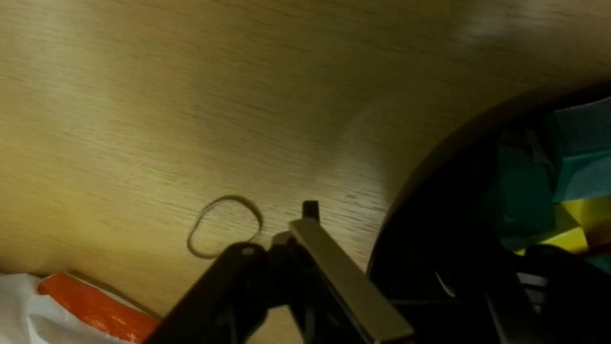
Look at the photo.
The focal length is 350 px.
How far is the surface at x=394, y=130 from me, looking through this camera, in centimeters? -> 17.6 centimeters
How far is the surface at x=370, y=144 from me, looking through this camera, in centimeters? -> 18.2 centimeters
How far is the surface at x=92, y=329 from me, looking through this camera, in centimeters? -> 25.4 centimeters
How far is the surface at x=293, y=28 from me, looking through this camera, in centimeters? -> 16.5 centimeters
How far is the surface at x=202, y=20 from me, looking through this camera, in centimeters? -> 17.3 centimeters
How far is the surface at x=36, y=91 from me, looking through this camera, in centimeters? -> 21.3 centimeters
